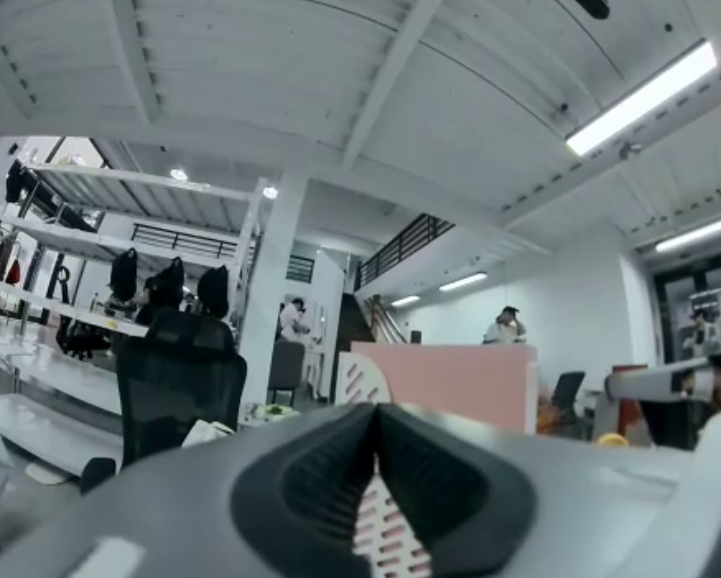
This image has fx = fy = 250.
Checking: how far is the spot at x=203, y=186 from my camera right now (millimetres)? About 1232 mm.
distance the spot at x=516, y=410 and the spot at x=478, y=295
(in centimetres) About 466.8 cm.
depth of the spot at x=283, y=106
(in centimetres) About 172.3 cm.
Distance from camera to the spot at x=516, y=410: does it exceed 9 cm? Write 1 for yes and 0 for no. 1
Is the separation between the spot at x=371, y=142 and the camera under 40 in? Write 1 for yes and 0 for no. 0
